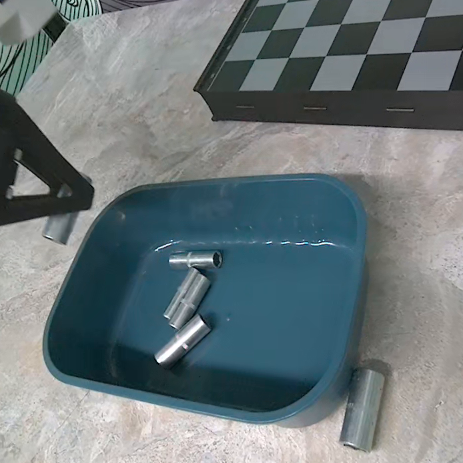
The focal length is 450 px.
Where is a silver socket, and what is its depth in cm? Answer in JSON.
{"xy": [194, 331], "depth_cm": 35.1}
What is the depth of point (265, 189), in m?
0.337
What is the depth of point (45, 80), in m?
0.668
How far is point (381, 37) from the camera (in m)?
0.383
